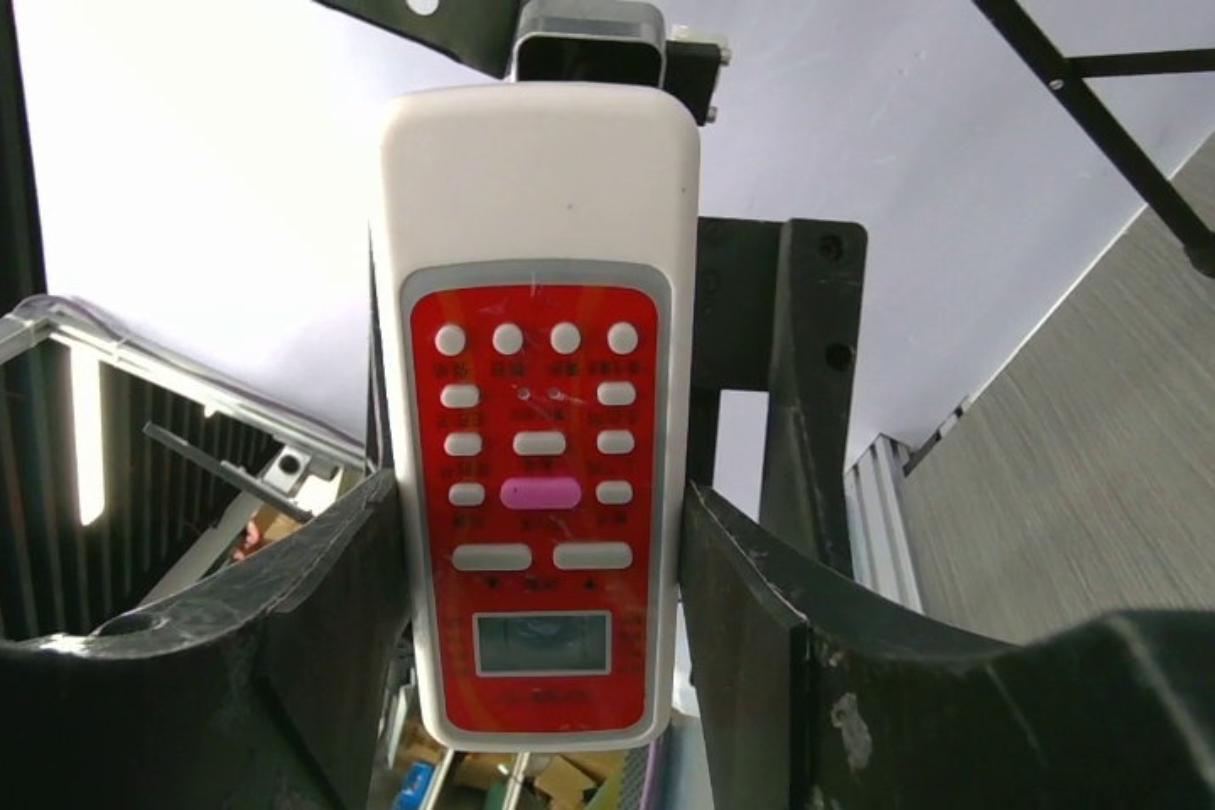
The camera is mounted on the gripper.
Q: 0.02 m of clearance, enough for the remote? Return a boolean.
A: false
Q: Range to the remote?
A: 0.115 m
